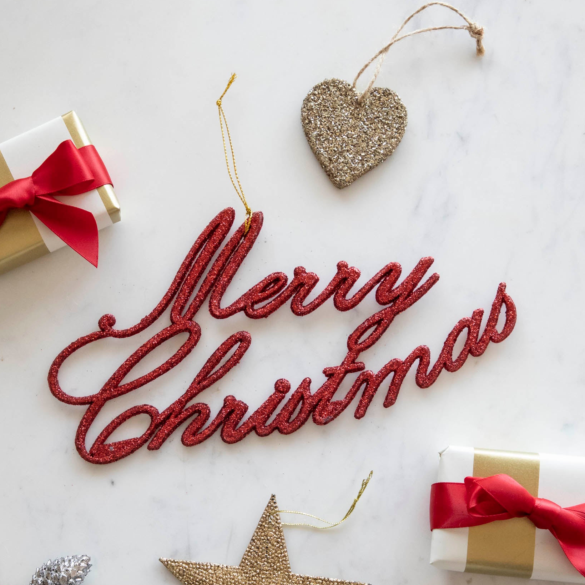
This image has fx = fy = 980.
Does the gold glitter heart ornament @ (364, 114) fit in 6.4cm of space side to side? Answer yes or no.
Yes

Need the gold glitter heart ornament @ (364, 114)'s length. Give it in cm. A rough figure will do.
9cm

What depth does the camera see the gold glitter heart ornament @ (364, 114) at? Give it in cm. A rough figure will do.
42cm

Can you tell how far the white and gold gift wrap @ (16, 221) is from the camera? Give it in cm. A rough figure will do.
41cm

